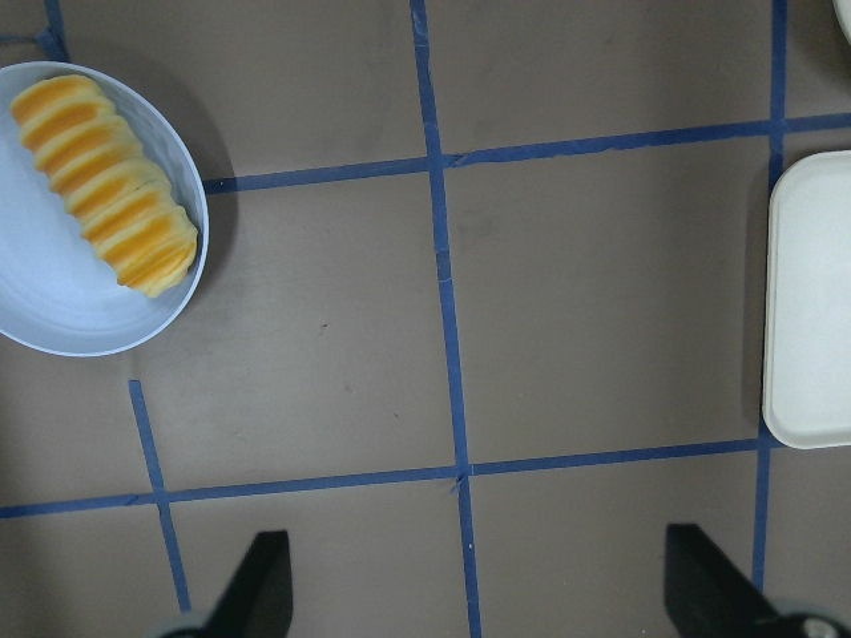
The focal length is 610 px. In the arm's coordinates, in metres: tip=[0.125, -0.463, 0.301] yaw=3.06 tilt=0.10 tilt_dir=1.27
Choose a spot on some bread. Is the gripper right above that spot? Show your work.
Bread: pixel (89, 153)
Spot straight below the gripper: (454, 319)
Error right in the picture: about -0.232 m
Error up in the picture: about 0.122 m
Picture right, in the arm's axes = (cos(yaw), sin(yaw)) = (cos(3.06), sin(3.06)) = (-0.997, 0.082)
Picture up, in the arm's axes = (-sin(yaw), cos(yaw)) = (-0.082, -0.997)
Move = error right * picture right + error up * picture up = -0.232 * (-0.997, 0.082) + 0.122 * (-0.082, -0.997) = (0.221, -0.141) m
New position = tip + move = (0.125, -0.463) + (0.221, -0.141) = (0.346, -0.604) m
Length of the move = sqrt(0.221^2 + (-0.141)^2) = 0.262 m
Lined up (within 0.02 m)? 0.262 >= 0.02, so no
